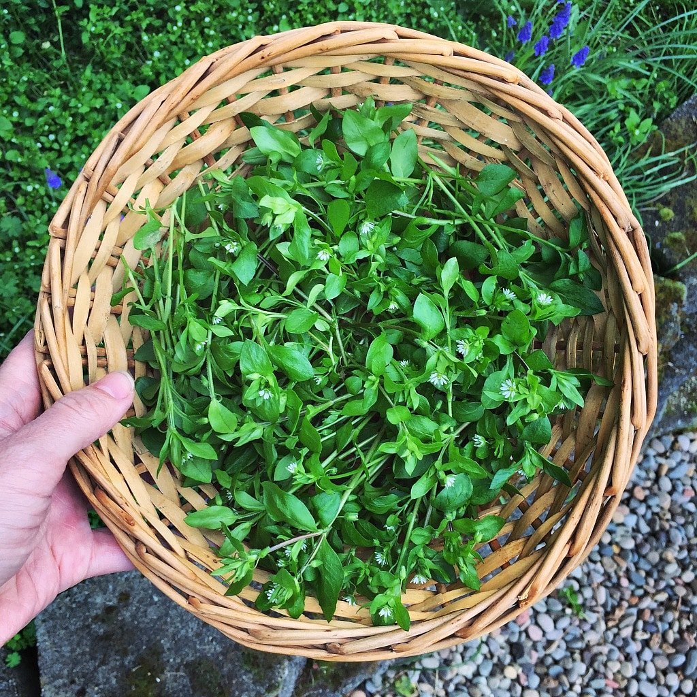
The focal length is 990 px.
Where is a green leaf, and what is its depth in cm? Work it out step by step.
Location: (329, 578)
Edge pixels: (325, 539), (329, 619)
Span in the image = sqrt((329 - 325)**2 + (619 - 539)**2) = 80 px
True span ~ 3.4 cm
Depth = focal length * true span / span in the image = 990 * 3.4 / 80 = 42.1 cm
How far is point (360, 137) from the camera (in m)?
0.441
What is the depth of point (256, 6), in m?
0.617
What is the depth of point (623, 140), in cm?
61.0
